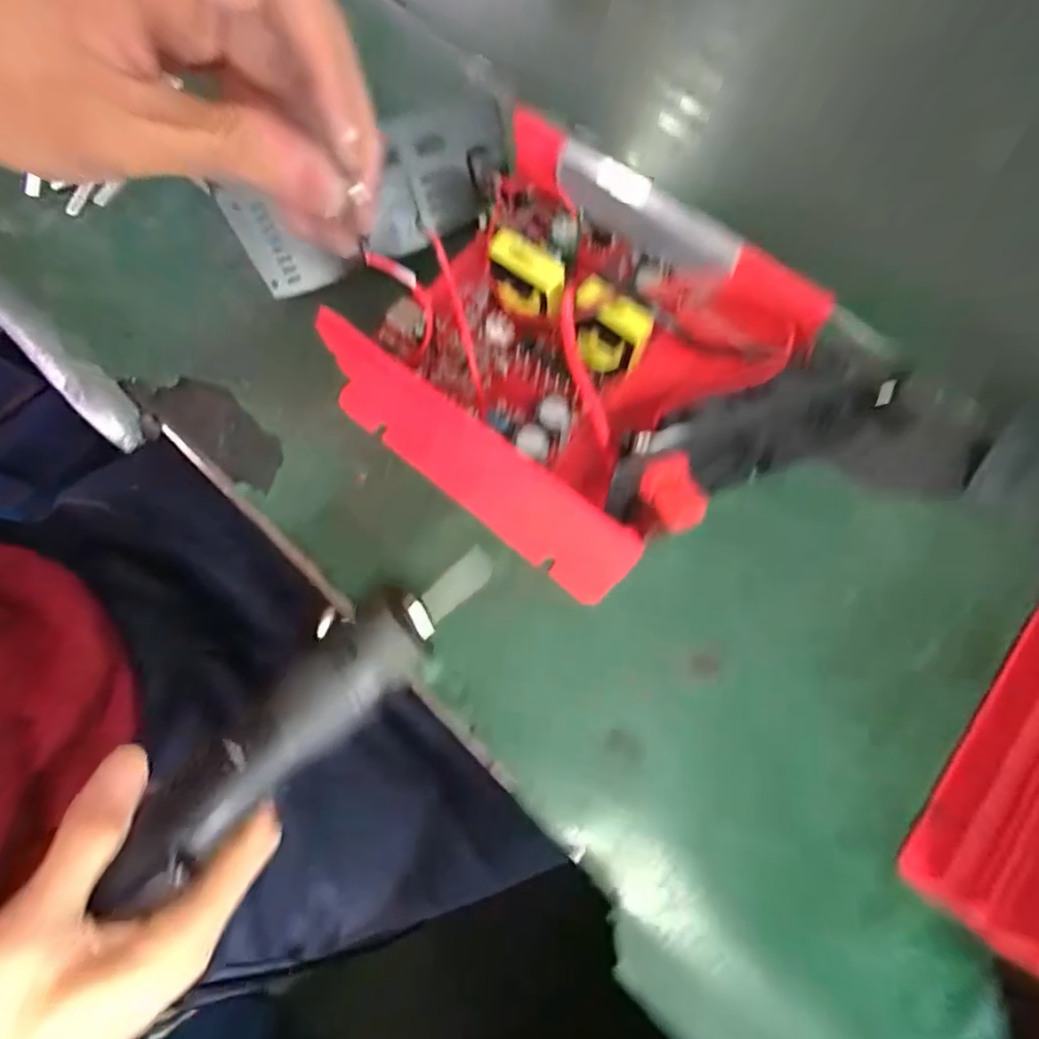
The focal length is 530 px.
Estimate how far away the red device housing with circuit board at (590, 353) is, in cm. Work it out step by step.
Edges: (319, 307), (635, 566)
Real span across the view ≈ 18.9 cm
Apparent span = √((635 − 319)² + (566 − 307)²) = 409 px
Depth = focal length × real span ÷ apparent span = 530 × 18.9 ÷ 409 = 24.5 cm
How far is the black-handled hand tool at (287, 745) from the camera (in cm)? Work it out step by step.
Edges: (89, 911), (476, 547)
Real span across the view ≈ 22.3 cm
Apparent span = √((476 − 89)² + (911 − 547)²) = 531 px
Depth = focal length × real span ÷ apparent span = 530 × 22.3 ÷ 531 = 22.3 cm
